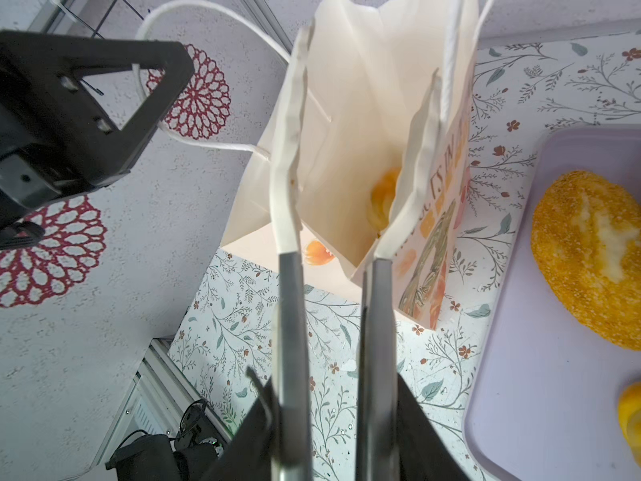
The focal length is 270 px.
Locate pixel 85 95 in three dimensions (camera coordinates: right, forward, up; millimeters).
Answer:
(-122, 147, 71)

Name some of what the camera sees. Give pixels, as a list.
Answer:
- cream paper bag (346, 105)

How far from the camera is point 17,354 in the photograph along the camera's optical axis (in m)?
0.49

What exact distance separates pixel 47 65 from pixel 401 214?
0.586 feet

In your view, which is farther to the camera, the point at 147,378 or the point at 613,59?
the point at 147,378

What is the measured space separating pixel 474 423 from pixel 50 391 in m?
0.71

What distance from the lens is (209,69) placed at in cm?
59.4

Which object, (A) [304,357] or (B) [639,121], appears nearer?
(A) [304,357]

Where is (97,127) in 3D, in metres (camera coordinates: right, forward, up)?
(-0.116, 0.147, 0.056)

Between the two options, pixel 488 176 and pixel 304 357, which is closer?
pixel 304 357

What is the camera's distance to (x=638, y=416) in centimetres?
20.8

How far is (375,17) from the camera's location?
0.20m

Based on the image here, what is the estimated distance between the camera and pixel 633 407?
0.21m

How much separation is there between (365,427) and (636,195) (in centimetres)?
39.3

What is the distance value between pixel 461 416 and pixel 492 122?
1.218 feet

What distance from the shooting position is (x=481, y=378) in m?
0.29

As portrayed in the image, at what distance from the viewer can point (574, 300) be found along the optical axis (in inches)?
9.67

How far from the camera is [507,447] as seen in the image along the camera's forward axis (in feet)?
0.87
